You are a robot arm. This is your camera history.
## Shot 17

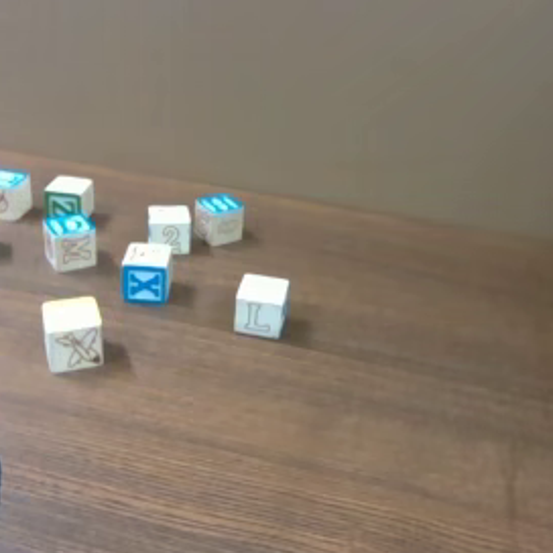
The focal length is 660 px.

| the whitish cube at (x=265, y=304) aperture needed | 33 millimetres |
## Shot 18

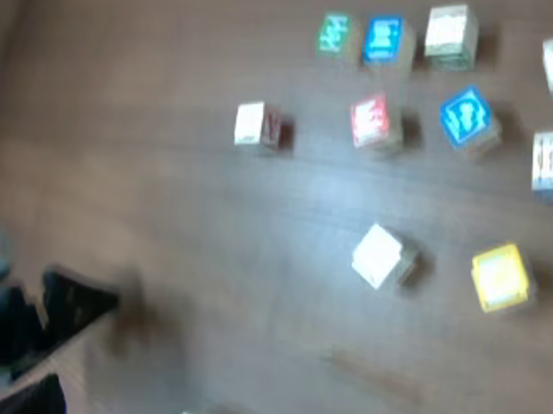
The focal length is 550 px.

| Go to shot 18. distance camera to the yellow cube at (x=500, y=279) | 342 millimetres |
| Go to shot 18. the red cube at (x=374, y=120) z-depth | 422 millimetres |
